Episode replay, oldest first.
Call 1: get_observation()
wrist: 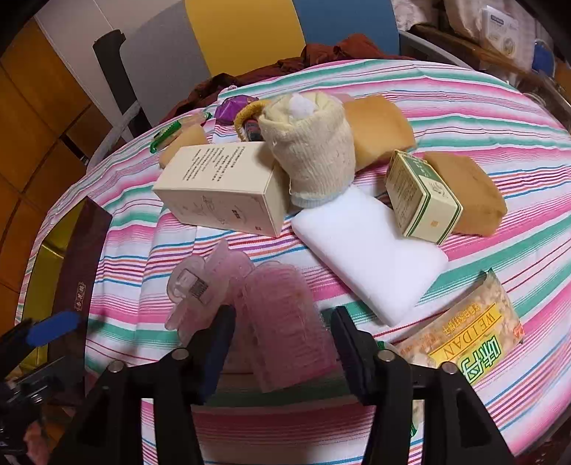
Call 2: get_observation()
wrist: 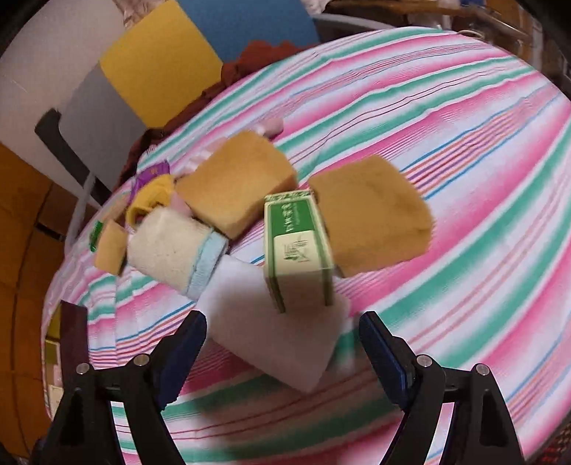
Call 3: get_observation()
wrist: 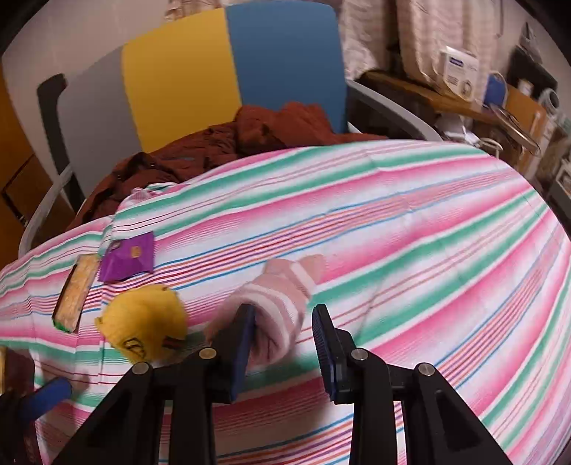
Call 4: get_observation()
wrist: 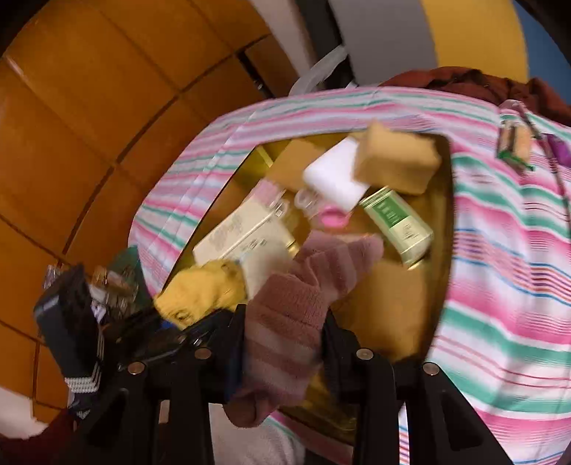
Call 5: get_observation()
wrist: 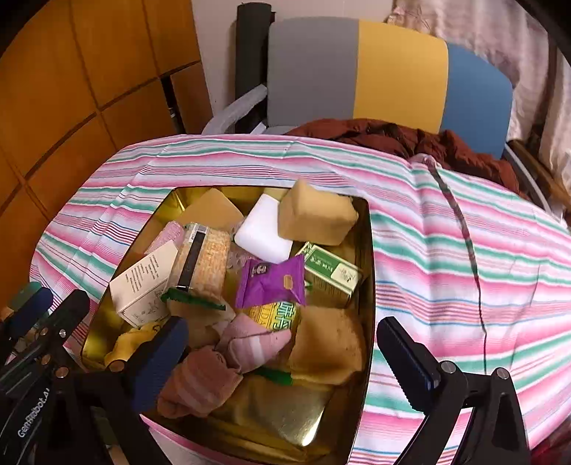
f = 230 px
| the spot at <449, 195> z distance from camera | 0.330 m. |
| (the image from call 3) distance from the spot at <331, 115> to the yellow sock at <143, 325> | 0.815 m. |
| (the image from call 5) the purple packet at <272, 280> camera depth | 0.191 m. |
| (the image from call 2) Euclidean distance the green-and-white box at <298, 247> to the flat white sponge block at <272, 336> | 0.052 m. |
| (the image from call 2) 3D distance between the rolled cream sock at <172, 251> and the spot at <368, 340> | 0.131 m. |
